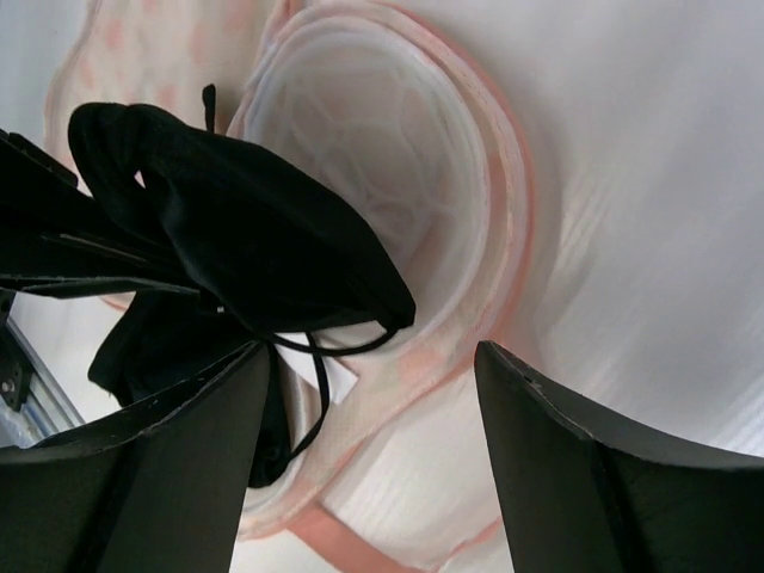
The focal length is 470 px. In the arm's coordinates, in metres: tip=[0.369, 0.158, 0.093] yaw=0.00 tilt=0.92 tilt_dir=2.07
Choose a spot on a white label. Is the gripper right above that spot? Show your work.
White label: at (343, 379)
Where the gripper would land: (438, 329)
Offset right in the image ~ -0.056 m
Offset up in the image ~ -0.033 m
Image right, in the arm's axes = (cos(yaw), sin(yaw)) = (cos(0.00), sin(0.00)) = (1.000, 0.000)
Image up, in the arm's axes = (-sin(yaw), cos(yaw)) = (0.000, 1.000)
Move = offset right * image right + offset up * image up = -0.056 * (1.000, 0.000) + (-0.033) * (0.000, 1.000) = (-0.056, -0.033) m
Target = tip + move = (0.369, 0.158) + (-0.056, -0.033) = (0.313, 0.125) m
Length of the move = sqrt((-0.056)**2 + (-0.033)**2) = 0.065 m
Lined up (within 0.02 m)? 0.065 >= 0.02, so no
